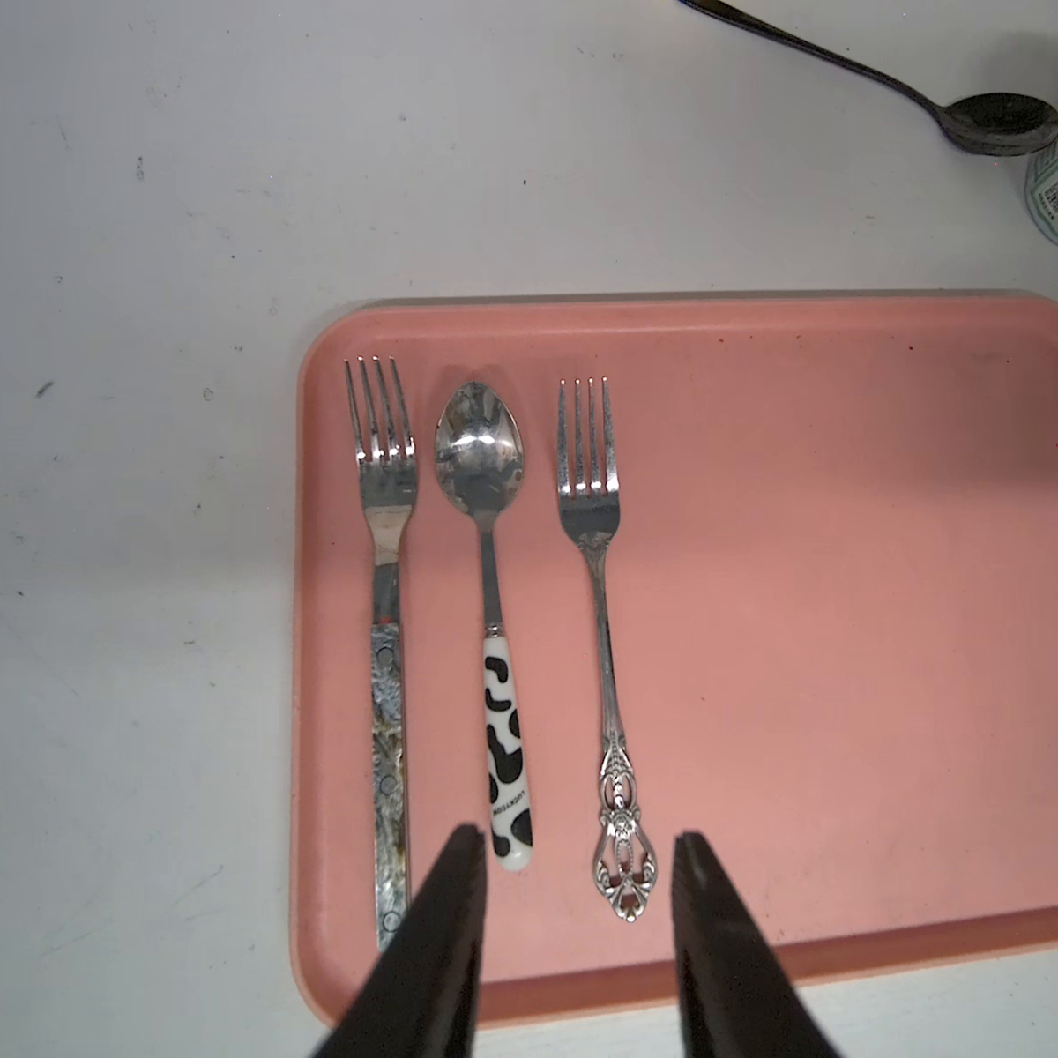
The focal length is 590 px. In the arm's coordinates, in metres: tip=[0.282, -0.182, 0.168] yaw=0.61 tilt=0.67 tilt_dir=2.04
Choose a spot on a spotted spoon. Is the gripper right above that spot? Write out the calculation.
Spotted spoon: at (481, 456)
Going straight down, the gripper lands at: (542, 720)
Error right in the picture ~ -0.027 m
Error up in the picture ~ 0.101 m
Picture right, in the arm's axes = (cos(yaw), sin(yaw)) = (cos(0.61), sin(0.61)) = (0.820, 0.573)
Picture up, in the arm's axes = (-sin(yaw), cos(yaw)) = (-0.573, 0.820)
Move = error right * picture right + error up * picture up = -0.027 * (0.820, 0.573) + 0.101 * (-0.573, 0.820) = (-0.080, 0.067) m
New position = tip + move = (0.282, -0.182) + (-0.080, 0.067) = (0.202, -0.115) m
Distance to move = sqrt((-0.080)**2 + 0.067**2) = 0.104 m
Lined up (within 0.02 m)? 0.104 >= 0.02, so no
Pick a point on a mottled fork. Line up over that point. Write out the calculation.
Mottled fork: at (387, 715)
Going straight down, the gripper lands at: (542, 720)
Error right in the picture ~ -0.061 m
Error up in the picture ~ 0.004 m
Picture right, in the arm's axes = (cos(yaw), sin(yaw)) = (cos(0.61), sin(0.61)) = (0.820, 0.573)
Picture up, in the arm's axes = (-sin(yaw), cos(yaw)) = (-0.573, 0.820)
Move = error right * picture right + error up * picture up = -0.061 * (0.820, 0.573) + 0.004 * (-0.573, 0.820) = (-0.052, -0.032) m
New position = tip + move = (0.282, -0.182) + (-0.052, -0.032) = (0.230, -0.214) m
Distance to move = sqrt((-0.052)**2 + (-0.032)**2) = 0.061 m
Already lined up (within 0.02 m)? 0.061 >= 0.02, so no
